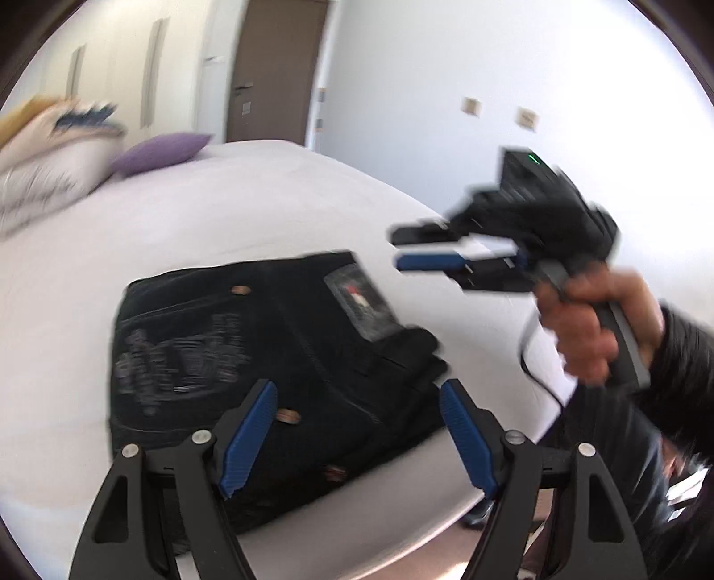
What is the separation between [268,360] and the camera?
19.7 cm

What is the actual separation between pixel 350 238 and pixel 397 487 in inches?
13.21

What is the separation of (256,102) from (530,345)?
3.161 meters

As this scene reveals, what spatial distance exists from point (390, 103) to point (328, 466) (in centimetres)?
209.7

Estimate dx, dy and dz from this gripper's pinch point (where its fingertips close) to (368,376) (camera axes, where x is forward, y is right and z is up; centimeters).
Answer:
(7.0, 0.8, -1.7)

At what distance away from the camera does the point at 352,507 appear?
141mm

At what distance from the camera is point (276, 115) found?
2.345 meters

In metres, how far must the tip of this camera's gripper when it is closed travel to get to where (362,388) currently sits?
0.068

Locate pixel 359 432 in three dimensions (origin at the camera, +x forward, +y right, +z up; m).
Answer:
(0.169, 0.001, -0.082)

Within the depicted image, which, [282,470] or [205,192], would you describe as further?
[205,192]

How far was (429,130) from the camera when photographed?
1.347 m

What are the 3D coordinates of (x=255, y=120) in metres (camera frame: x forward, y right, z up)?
(2.286, -1.091, 1.998)

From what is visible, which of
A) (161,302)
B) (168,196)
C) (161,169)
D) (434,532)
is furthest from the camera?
(161,169)

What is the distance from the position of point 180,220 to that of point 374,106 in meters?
1.948

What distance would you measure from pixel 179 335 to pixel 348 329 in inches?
5.65

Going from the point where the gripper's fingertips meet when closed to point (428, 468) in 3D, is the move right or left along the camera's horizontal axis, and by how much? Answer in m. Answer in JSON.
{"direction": "right", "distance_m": 0.050}

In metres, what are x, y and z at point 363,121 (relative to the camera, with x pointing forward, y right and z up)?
(1.873, 0.044, 1.521)

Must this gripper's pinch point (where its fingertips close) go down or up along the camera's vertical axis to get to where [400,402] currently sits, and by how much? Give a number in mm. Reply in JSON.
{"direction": "down", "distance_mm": 33}

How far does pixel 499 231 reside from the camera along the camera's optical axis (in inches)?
6.94

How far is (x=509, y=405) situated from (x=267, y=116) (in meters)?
3.204

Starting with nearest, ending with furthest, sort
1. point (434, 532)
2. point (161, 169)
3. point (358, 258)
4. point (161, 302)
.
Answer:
1. point (434, 532)
2. point (161, 302)
3. point (358, 258)
4. point (161, 169)

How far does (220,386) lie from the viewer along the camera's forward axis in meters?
0.171

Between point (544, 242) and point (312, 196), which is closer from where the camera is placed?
point (544, 242)

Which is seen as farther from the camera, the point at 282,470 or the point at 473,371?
the point at 473,371

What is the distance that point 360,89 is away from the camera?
1.767m

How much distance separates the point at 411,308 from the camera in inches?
11.78

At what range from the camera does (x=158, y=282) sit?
222 mm
